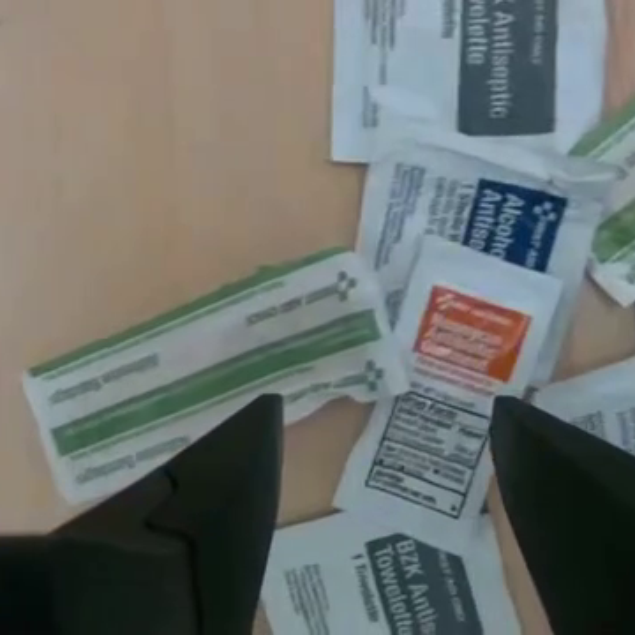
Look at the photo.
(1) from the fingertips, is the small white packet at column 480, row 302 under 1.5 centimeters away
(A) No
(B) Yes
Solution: A
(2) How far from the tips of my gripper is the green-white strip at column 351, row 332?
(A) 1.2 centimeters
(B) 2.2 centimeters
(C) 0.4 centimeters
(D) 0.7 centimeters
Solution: B
